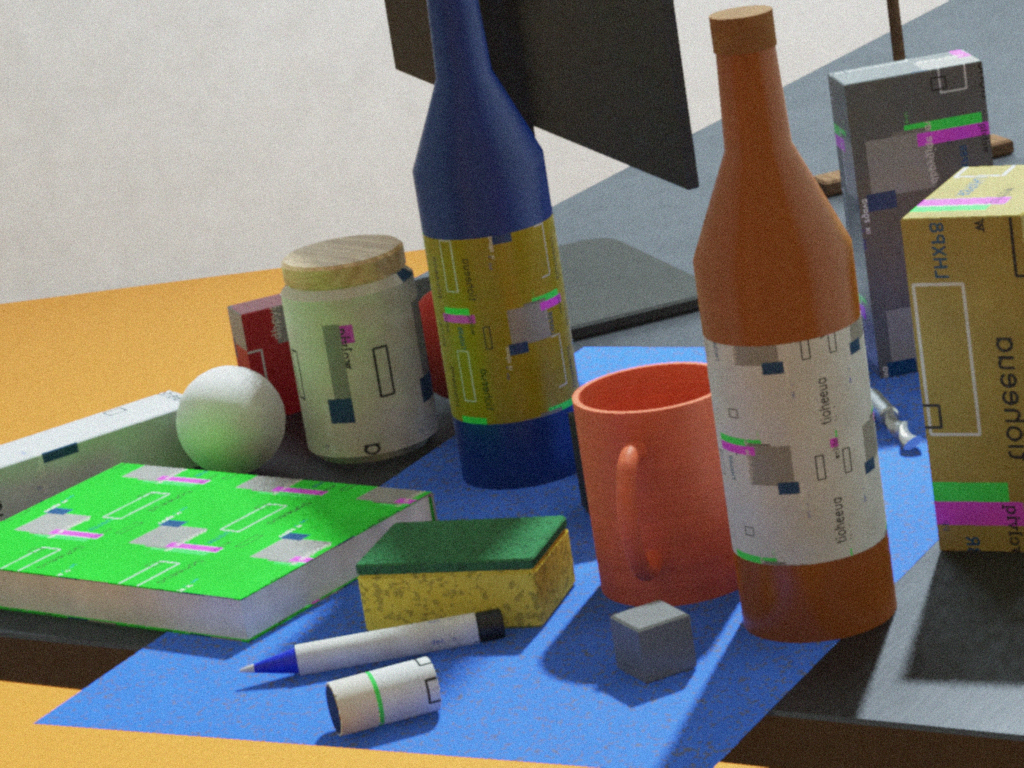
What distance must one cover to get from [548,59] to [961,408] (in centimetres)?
58.7

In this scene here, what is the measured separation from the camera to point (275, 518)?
1.700m

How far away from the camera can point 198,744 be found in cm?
322.8

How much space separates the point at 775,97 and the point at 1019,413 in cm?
21.9

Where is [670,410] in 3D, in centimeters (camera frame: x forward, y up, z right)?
(151.7, -1.3, 7.9)

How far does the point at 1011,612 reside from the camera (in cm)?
147.0

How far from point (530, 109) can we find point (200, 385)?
1.197ft

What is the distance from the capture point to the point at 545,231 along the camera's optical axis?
5.708 feet

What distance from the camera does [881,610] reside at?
58.26 inches

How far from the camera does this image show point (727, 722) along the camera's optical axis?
1.395m

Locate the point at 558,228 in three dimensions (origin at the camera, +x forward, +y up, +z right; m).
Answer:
(2.360, 0.120, 0.036)

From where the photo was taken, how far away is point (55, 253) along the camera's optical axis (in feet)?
17.226

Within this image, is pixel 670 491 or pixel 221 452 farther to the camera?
pixel 221 452

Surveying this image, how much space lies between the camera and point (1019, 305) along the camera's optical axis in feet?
4.927

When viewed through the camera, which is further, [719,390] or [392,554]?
[392,554]

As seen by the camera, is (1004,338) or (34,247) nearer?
(1004,338)

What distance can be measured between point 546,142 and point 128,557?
349.7cm

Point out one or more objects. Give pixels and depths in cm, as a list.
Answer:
- sponge [467, 571]: 154.7 cm
